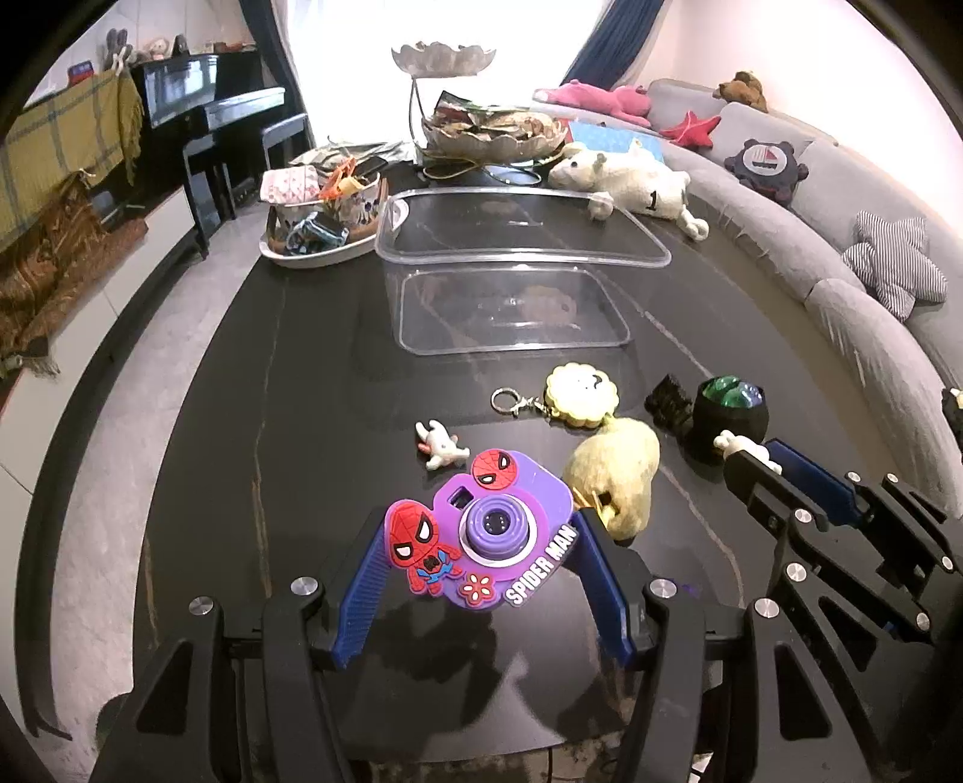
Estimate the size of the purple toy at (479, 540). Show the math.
Actual size ≈ 6.1 cm
Opposite edges: (408, 582), (569, 489)
Size in the image = √((569 − 408)² + (582 − 489)²) = 186 px
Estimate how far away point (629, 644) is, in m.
0.063
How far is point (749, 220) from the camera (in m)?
0.785
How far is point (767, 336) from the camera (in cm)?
36.8
